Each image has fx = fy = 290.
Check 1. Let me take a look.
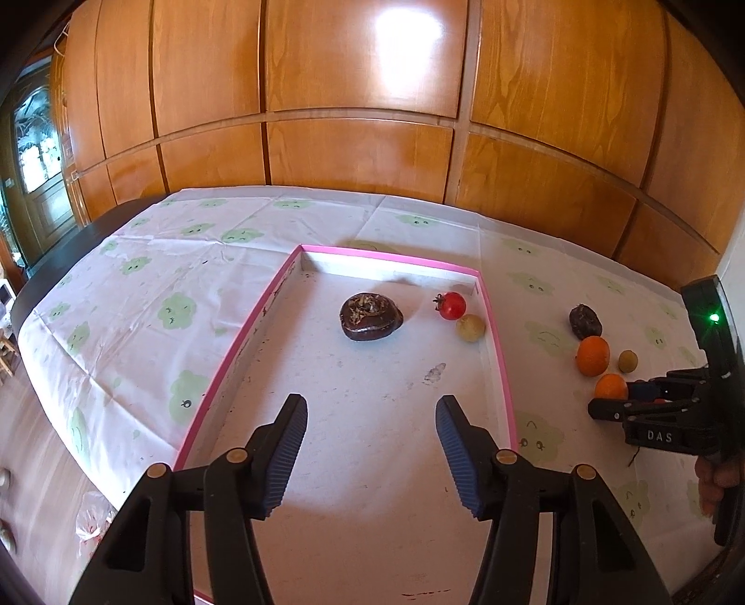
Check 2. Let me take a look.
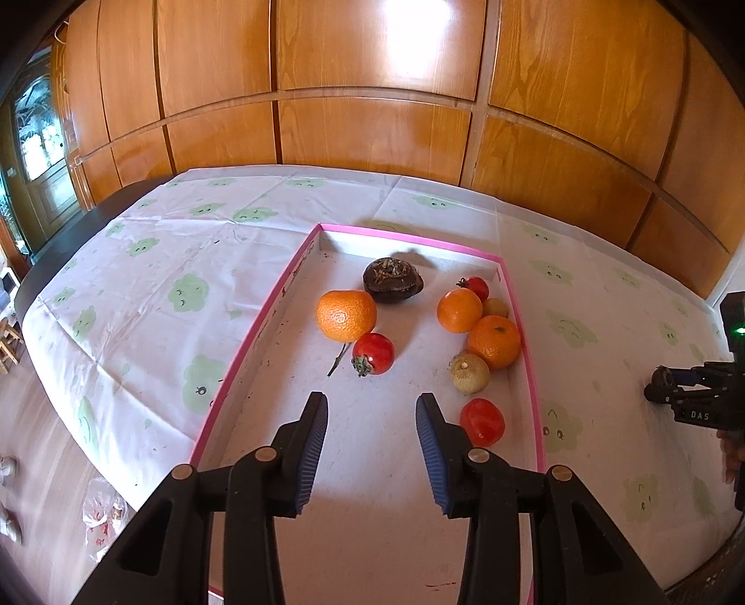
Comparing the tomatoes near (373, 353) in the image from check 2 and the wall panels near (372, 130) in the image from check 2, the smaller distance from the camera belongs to the tomatoes.
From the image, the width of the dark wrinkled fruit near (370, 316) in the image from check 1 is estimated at five centimetres.
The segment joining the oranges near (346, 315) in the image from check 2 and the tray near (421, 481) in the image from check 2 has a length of eleven centimetres.
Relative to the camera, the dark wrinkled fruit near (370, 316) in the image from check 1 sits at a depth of twenty-two centimetres.
